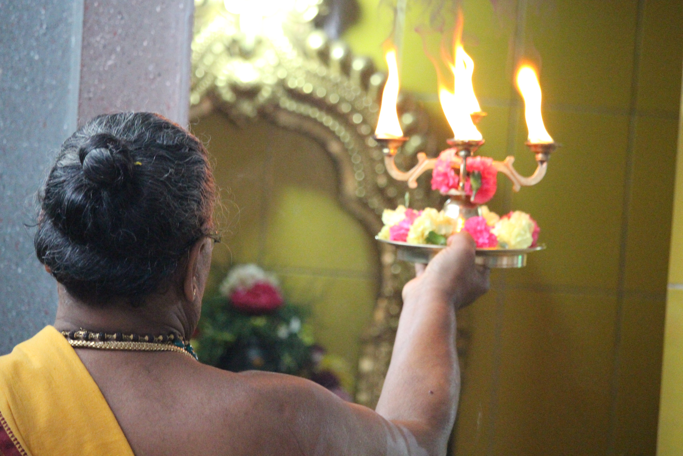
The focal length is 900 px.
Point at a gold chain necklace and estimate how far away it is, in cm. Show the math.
Position in the image: (127, 342)
Edge pixels: (61, 333), (192, 349)
Size in the image = sqrt((192 - 61)**2 + (349 - 333)**2) = 132 px
Actual size ~ 13.4 cm
Depth = focal length * actual size / size in the image = 900 * 13.4 / 132 = 91.4 cm
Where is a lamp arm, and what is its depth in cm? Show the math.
Position in the image: (455, 162)
Edge pixels: (384, 165), (544, 174)
Size in the image = sqrt((544 - 384)**2 + (174 - 165)**2) = 160 px
Actual size ~ 23.9 cm
Depth = focal length * actual size / size in the image = 900 * 23.9 / 160 = 134.4 cm
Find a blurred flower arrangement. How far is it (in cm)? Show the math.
Position in the image: (445, 226)
Edge pixels: (384, 225), (539, 232)
Size in the image = sqrt((539 - 384)**2 + (232 - 225)**2) = 155 px
Actual size ~ 21.7 cm
Depth = focal length * actual size / size in the image = 900 * 21.7 / 155 = 126.0 cm
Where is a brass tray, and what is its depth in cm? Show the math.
Position in the image: (480, 257)
Edge pixels: (375, 237), (544, 248)
Size in the image = sqrt((544 - 375)**2 + (248 - 237)**2) = 169 px
Actual size ~ 23.5 cm
Depth = focal length * actual size / size in the image = 900 * 23.5 / 169 = 125.1 cm
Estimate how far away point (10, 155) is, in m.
1.421
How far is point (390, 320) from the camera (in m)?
1.630
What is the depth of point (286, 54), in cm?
164.1
